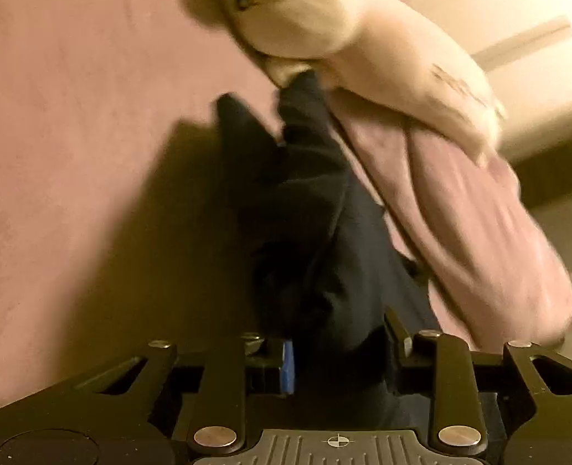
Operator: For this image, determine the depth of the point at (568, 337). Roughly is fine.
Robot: 2.01 metres
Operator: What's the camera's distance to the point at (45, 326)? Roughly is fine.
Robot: 0.18 metres
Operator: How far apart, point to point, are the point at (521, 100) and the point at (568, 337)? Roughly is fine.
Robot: 1.45 metres
